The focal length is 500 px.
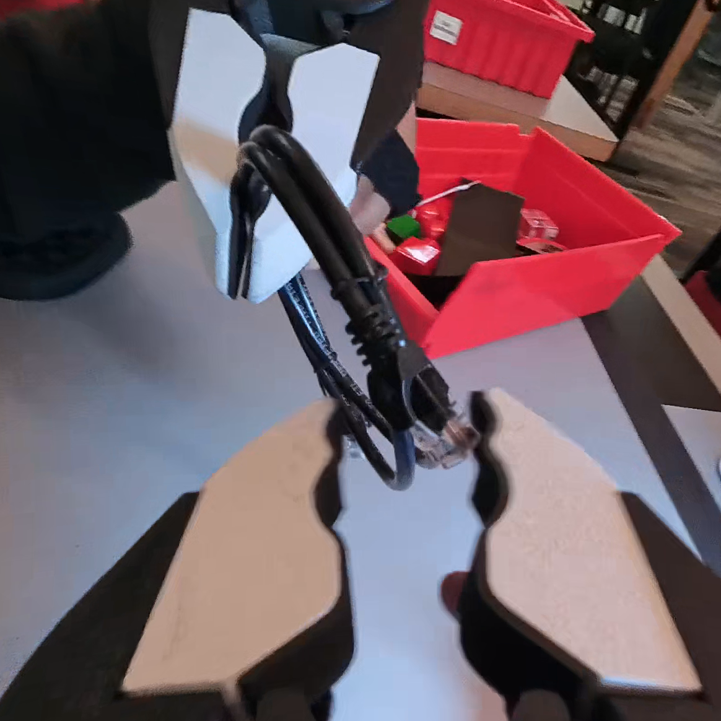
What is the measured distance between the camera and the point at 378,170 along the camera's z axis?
21.0cm

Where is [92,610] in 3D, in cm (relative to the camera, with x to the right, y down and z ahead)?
(-3.8, 3.7, 7.1)

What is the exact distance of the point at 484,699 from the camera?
23.0 centimetres

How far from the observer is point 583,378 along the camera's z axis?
446 millimetres

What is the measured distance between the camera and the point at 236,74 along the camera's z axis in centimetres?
18.7

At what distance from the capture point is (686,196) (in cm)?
335.7

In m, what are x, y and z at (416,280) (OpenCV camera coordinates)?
(0.055, -0.066, 0.461)

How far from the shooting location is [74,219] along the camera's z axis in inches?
13.91

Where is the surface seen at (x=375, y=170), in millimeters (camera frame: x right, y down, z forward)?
(8, -71, 211)

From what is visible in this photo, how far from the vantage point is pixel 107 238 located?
1.364ft

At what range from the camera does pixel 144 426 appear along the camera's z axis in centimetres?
31.7

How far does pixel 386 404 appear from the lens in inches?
4.46
